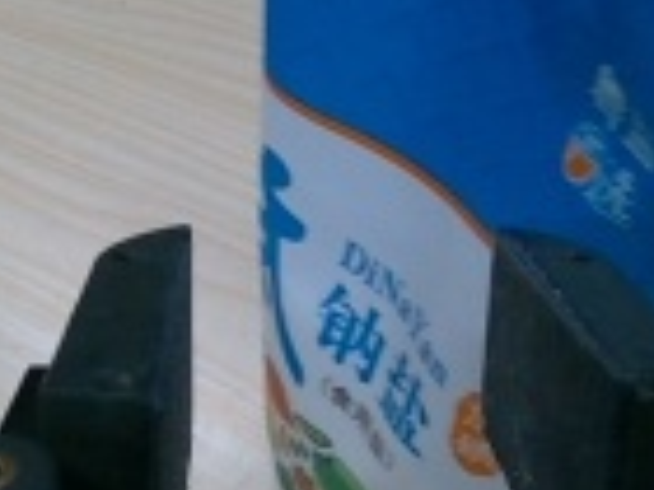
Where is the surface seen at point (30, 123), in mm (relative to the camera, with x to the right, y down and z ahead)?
(-109, -44, 365)

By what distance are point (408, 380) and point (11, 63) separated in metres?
0.279

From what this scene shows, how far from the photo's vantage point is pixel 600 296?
0.090 meters

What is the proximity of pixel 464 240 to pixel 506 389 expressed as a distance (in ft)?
0.131

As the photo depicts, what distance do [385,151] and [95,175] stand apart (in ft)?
0.711

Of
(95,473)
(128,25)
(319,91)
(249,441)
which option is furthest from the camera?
(128,25)

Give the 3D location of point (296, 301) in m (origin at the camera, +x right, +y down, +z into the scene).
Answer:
(-0.005, 0.010, 0.173)

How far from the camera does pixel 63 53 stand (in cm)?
39.5

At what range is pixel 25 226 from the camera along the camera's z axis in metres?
0.330

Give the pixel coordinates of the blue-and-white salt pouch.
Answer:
(483, 207)

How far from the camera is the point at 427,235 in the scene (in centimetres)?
14.6

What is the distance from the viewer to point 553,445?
89mm

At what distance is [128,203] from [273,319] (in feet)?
0.563

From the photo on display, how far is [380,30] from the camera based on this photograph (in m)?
0.145

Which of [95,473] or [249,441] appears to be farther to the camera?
[249,441]

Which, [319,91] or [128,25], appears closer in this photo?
[319,91]

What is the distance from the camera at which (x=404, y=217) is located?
0.490ft

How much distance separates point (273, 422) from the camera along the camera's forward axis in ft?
0.656
